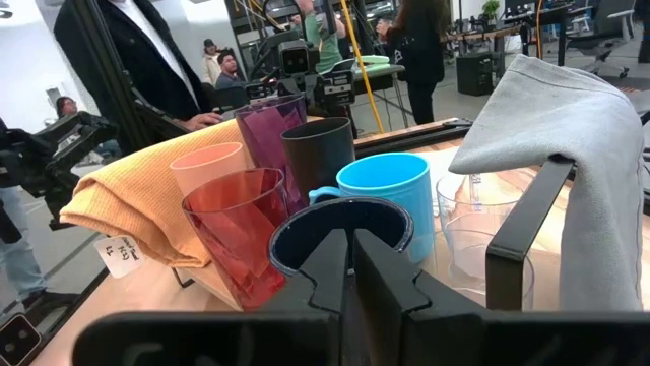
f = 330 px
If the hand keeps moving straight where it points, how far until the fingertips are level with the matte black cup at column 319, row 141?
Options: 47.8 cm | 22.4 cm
22.4 cm
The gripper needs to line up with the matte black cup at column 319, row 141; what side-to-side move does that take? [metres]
left by 0.012 m
